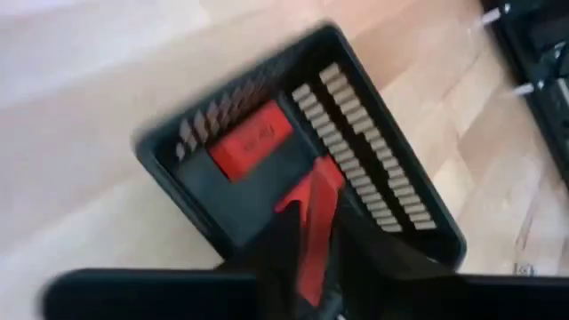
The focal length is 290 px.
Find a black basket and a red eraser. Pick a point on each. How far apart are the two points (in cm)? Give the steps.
Black basket: pixel (313, 78), depth ≈ 16.6 cm
Red eraser: pixel (255, 138), depth ≈ 16.2 cm
Difference in the image plane ≈ 4.8 cm
Depth difference = 16.6 - 16.2 = 0.4 cm
Distance = sqrt(difference in the image plane^2 + depth difference^2) = sqrt(4.8^2 + 0.4^2) = 4.8 cm
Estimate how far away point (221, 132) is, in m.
0.155
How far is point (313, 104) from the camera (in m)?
0.176
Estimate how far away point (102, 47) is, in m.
0.140
